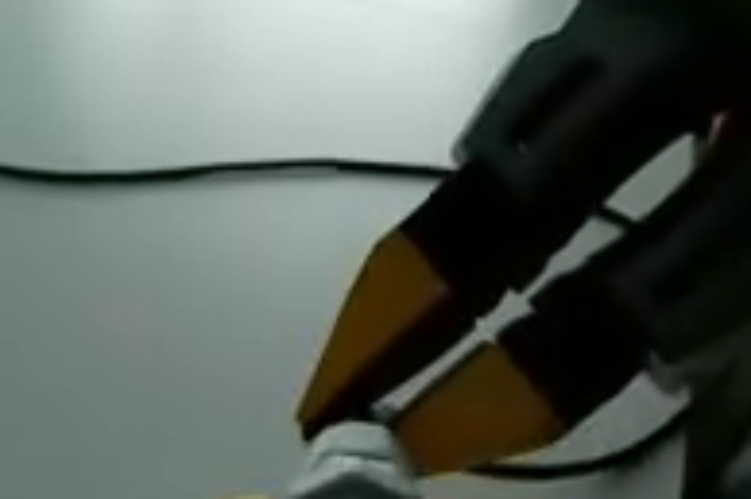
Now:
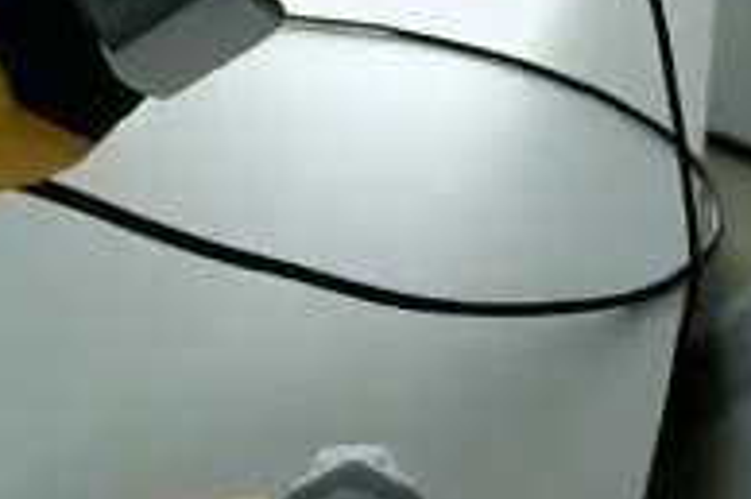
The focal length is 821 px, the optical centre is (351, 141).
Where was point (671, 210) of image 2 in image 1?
hidden
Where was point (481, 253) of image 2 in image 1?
hidden
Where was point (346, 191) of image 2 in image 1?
hidden
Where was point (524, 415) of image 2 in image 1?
out of view
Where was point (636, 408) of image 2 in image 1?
out of view
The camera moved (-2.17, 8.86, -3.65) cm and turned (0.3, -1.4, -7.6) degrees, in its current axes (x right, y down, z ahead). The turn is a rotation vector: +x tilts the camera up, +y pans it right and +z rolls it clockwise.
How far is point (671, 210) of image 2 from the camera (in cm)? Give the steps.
In image 1: hidden, so can't triangulate
Depth ~ 44.7 cm
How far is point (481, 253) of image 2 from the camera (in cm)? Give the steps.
In image 1: hidden, so can't triangulate
Depth ~ 37.8 cm
